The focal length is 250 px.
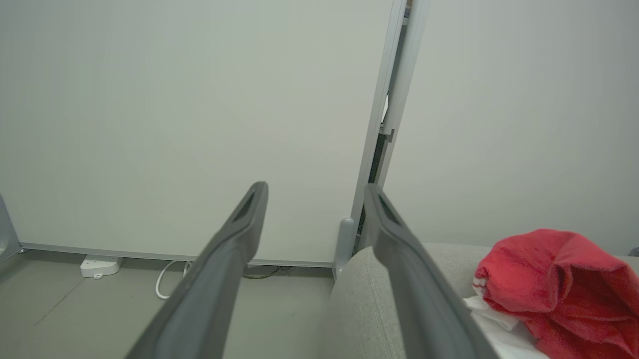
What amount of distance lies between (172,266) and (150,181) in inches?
12.26

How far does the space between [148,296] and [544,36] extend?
1.20 metres

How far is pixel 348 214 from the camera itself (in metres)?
0.69

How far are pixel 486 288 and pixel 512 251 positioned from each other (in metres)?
0.05

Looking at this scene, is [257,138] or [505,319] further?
[257,138]

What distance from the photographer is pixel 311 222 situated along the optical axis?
2.267ft

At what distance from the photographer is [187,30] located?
490 millimetres

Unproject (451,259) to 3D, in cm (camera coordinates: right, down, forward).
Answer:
(21.4, 13.0, 38.7)

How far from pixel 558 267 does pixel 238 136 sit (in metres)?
0.58

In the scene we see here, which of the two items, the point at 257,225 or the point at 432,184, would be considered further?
the point at 432,184

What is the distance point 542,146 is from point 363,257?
0.64 m

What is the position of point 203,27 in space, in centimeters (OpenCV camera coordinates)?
(-23.4, -31.1, 49.1)

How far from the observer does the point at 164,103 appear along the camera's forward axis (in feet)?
1.77

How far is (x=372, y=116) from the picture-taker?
590mm

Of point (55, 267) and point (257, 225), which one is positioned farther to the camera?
point (55, 267)

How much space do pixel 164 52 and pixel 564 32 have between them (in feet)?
2.98

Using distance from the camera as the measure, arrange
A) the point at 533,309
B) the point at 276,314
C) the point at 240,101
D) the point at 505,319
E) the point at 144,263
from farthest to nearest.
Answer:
the point at 144,263 > the point at 276,314 > the point at 240,101 > the point at 505,319 > the point at 533,309

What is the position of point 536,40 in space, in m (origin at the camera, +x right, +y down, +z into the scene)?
(0.515, -0.325, 0.543)

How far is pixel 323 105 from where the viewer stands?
1.869ft

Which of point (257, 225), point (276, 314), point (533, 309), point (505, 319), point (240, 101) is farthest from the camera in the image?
point (276, 314)

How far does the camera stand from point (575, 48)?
0.55 metres

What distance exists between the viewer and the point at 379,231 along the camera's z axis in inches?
3.29

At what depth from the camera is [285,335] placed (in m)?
0.60
